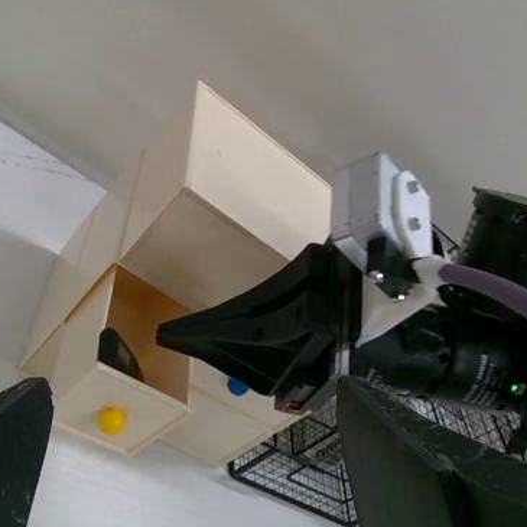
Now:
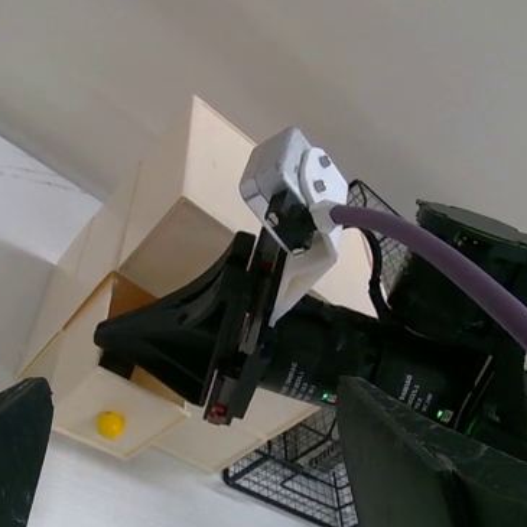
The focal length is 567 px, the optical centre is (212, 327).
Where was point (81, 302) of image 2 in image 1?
[83, 295]
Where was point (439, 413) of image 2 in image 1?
moved
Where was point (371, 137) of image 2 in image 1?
[382, 123]
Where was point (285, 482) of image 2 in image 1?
[291, 475]
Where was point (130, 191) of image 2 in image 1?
[133, 180]
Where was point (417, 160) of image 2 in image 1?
[429, 147]
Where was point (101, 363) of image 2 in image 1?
[101, 359]
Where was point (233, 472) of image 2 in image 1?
[238, 465]
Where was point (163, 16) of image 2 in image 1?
out of view
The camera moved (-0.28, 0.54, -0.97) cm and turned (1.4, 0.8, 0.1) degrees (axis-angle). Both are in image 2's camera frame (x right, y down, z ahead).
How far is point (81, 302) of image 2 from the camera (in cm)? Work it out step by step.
Match in image 1: (83, 295)
Lens distortion: small
Corrected for the turn = (83, 295) rotated by (-1.4, -0.8, -0.1) degrees = (75, 309)
Parallax in y = 309 - 302 = 7 px, too small to triangulate
Depth ≈ 43.3 cm
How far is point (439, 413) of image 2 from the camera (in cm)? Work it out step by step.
Match in image 1: it moved, so can't triangulate
Depth ≈ 29.0 cm
